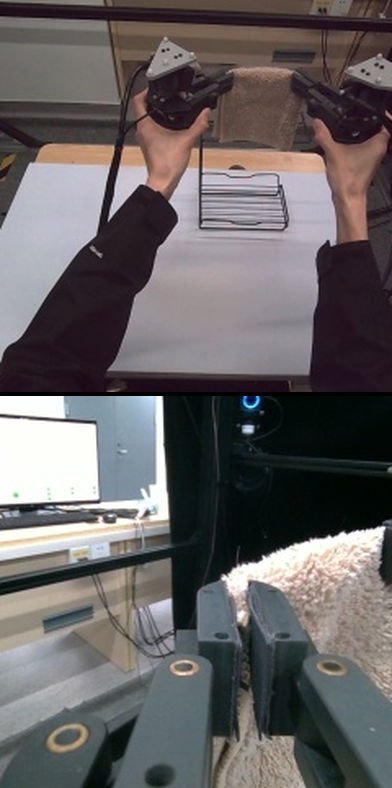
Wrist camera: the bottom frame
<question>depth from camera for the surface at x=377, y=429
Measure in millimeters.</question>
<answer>984 millimeters</answer>
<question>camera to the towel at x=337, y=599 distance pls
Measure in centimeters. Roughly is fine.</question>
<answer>15 centimeters</answer>
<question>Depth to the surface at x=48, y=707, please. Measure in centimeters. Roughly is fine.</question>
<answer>150 centimeters</answer>
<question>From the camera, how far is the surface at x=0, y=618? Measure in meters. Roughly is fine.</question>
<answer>1.27 meters</answer>
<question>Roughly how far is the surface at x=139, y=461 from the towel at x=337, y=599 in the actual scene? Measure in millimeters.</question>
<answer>4709 millimeters</answer>
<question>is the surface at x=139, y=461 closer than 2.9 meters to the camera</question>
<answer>No</answer>
